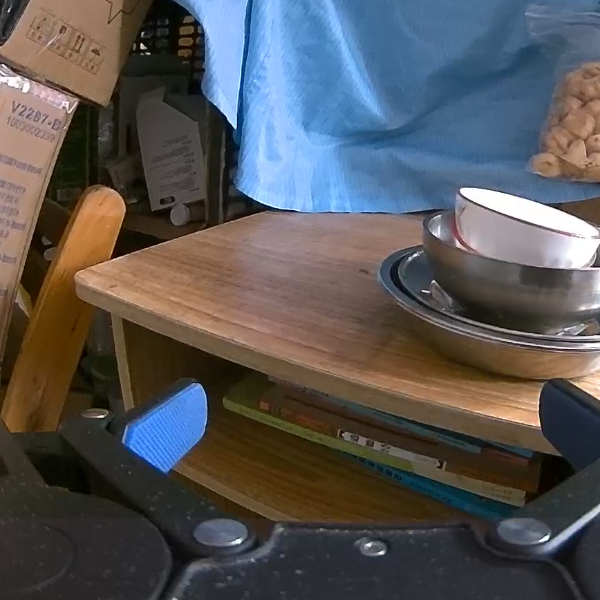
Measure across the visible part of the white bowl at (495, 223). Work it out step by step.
Real size ≈ 8.0 cm
Edges: (455, 214), (596, 251)
Size in the image = √((596 − 455)² + (251 − 214)²) = 146 px
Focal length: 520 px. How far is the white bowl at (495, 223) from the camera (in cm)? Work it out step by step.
Depth = focal length × real size / size in the image = 520 × 8.0 / 146 = 28.5 cm
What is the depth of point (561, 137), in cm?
48.9
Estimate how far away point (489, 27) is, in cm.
53.9
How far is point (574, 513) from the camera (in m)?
0.062
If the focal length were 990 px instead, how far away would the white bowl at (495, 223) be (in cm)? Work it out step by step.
Depth = focal length × real size / size in the image = 990 × 8.0 / 146 = 54.2 cm
